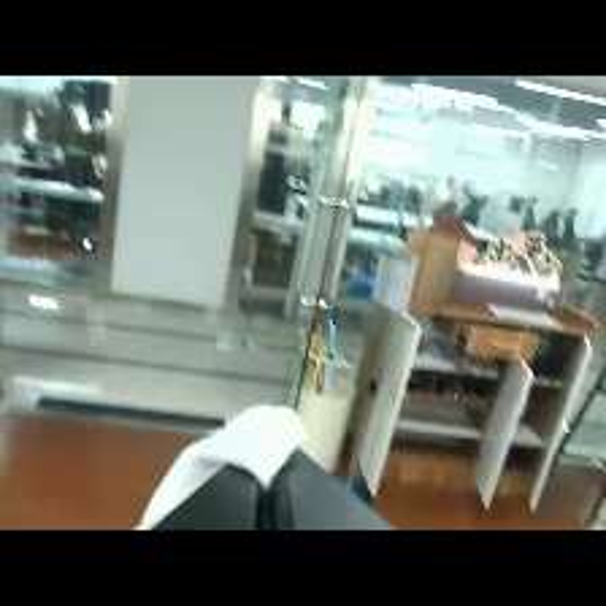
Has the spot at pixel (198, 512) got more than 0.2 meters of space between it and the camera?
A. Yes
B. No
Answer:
B. No
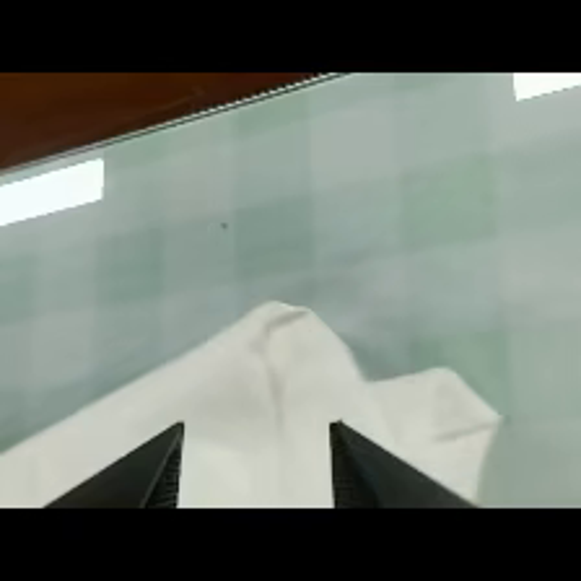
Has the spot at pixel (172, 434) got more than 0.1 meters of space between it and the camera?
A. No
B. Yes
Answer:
B. Yes
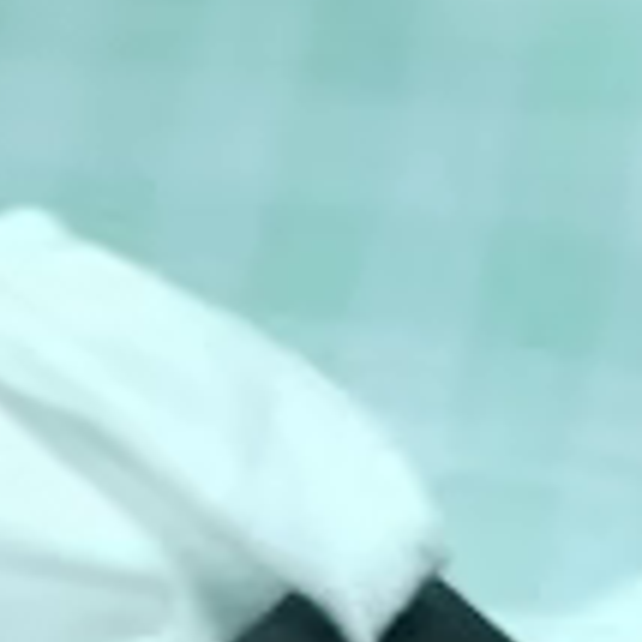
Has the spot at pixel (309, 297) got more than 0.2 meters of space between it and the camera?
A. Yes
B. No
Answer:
A. Yes
